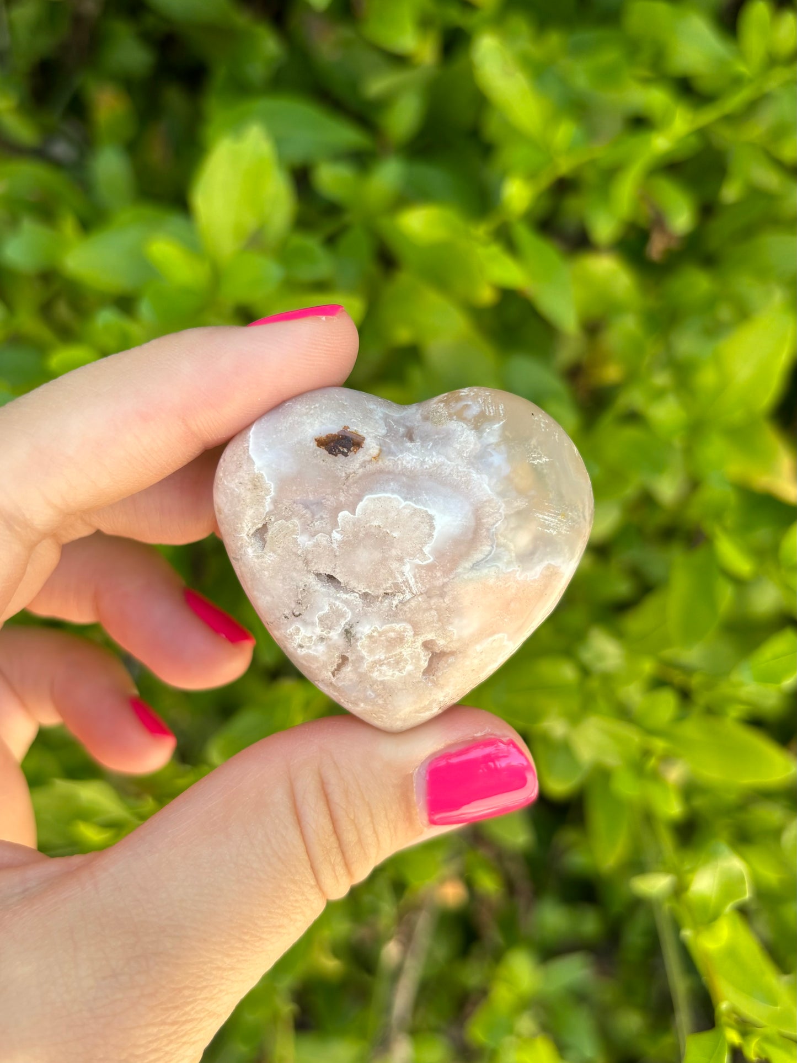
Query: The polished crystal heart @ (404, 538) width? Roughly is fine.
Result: ~5 centimeters
